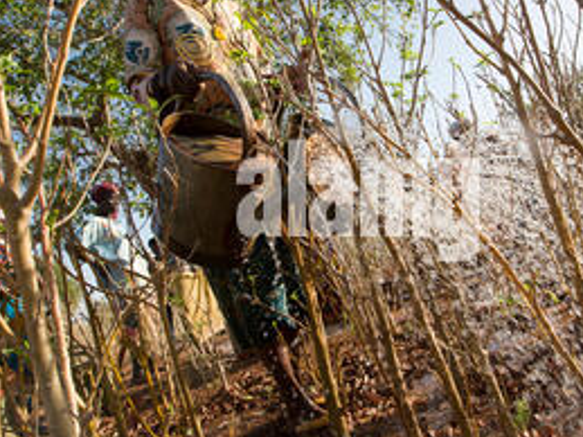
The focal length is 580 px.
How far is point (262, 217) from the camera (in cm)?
142.3
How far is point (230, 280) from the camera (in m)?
1.82
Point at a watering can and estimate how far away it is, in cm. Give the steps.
Pixel: (208, 181)
Opposite edges: (196, 264), (221, 75)
Size in pixels = sqrt((221 - 196)^2 + (264 - 75)^2) = 191 px
Real size: about 43.3 cm
Distance from the camera = focal length * real size / size in pixels = 580 * 43.3 / 191 = 131.5 cm
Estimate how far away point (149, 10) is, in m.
1.73
